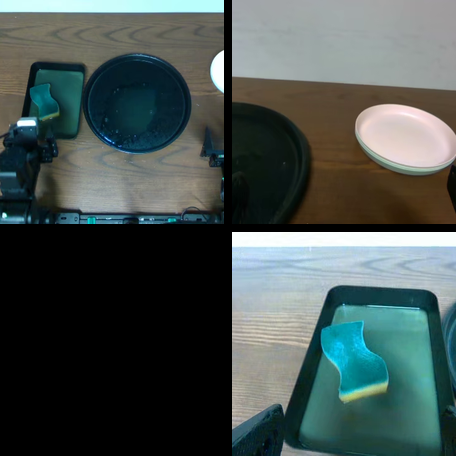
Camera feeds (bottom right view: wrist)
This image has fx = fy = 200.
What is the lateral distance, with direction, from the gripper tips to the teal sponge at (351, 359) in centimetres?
Left by 1.5 centimeters
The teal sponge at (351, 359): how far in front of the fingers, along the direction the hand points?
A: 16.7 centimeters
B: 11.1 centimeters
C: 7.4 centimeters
A
